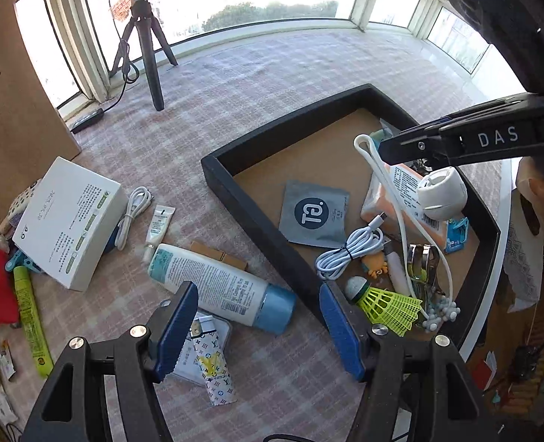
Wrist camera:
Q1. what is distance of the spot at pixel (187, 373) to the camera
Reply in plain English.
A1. The spot at pixel (187, 373) has a depth from the camera of 15.5 cm.

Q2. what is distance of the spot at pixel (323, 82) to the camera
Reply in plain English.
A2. The spot at pixel (323, 82) has a depth from the camera of 37.1 cm.

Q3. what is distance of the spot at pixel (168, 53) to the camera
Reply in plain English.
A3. The spot at pixel (168, 53) has a depth from the camera of 30.9 cm.

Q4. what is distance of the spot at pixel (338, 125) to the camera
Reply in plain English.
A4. The spot at pixel (338, 125) has a depth from the camera of 32.1 cm.

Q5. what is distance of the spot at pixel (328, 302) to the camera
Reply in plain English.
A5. The spot at pixel (328, 302) has a depth from the camera of 9.8 cm.

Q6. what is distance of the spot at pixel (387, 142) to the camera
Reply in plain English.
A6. The spot at pixel (387, 142) has a depth from the camera of 13.8 cm.

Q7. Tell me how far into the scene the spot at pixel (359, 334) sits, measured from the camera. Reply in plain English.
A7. The spot at pixel (359, 334) sits 7.0 cm from the camera.

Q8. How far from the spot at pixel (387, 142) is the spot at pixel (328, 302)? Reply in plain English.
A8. The estimated distance from the spot at pixel (387, 142) to the spot at pixel (328, 302) is 11.4 cm.

